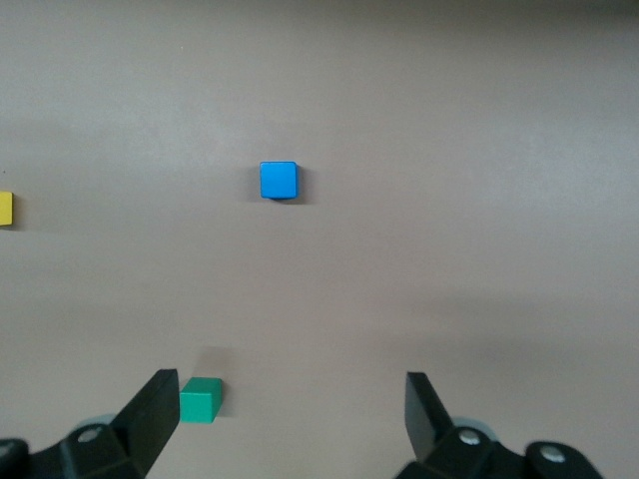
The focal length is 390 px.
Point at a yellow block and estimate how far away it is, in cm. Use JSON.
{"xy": [5, 195], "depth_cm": 58.0}
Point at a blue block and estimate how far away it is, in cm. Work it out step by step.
Pixel: (278, 175)
Opposite edges: (261, 180), (298, 180)
Apparent span = 298 − 261 = 37 px
Real span ≈ 5.1 cm
Depth = focal length × real span ÷ apparent span = 390 × 5.1 ÷ 37 = 53.8 cm
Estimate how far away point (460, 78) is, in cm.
55.8
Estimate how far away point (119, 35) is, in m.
0.560
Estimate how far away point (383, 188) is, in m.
0.578
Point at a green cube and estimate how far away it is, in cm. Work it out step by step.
Pixel: (201, 396)
Opposite edges: (200, 377), (200, 422)
Apparent span = 422 − 377 = 45 px
Real span ≈ 6.6 cm
Depth = focal length × real span ÷ apparent span = 390 × 6.6 ÷ 45 = 57.2 cm
